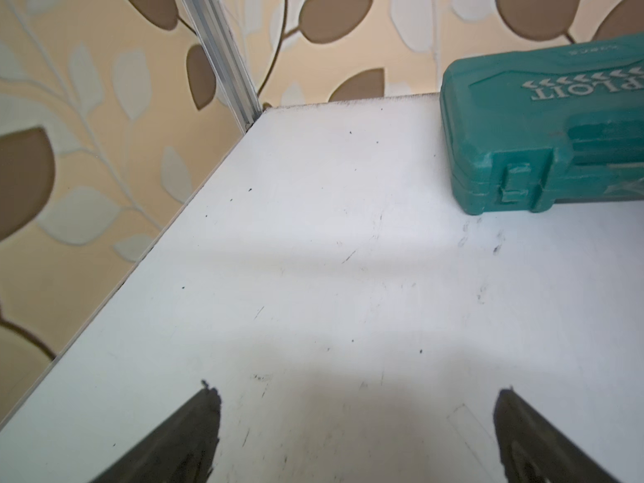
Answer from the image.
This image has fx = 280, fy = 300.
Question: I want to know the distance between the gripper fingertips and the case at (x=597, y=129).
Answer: About 24.4 cm

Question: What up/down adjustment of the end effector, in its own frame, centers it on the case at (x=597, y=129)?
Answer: Up: 6.9 cm

